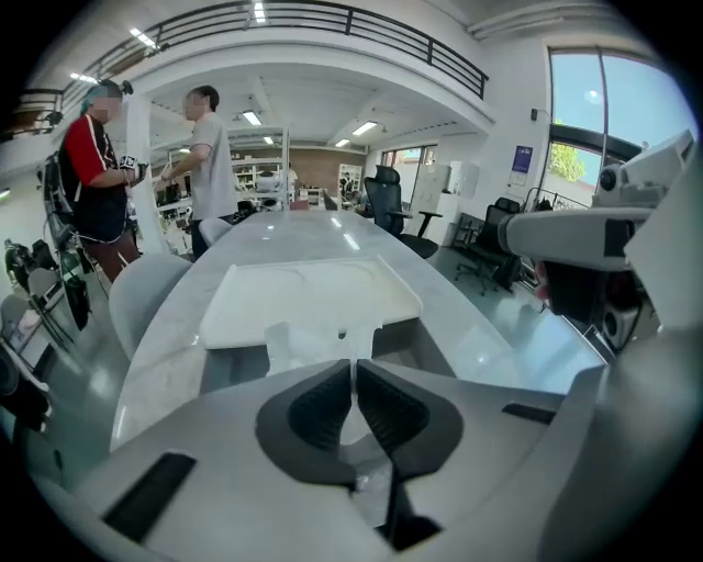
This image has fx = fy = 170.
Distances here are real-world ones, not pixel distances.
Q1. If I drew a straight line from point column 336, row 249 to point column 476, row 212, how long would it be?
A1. 11.1 feet

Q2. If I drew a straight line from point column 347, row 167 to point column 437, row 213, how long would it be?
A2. 11.5 feet

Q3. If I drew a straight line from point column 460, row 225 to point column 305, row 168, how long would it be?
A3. 16.0 feet

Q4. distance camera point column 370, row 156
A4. 16.1 feet

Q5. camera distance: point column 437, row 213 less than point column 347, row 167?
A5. yes

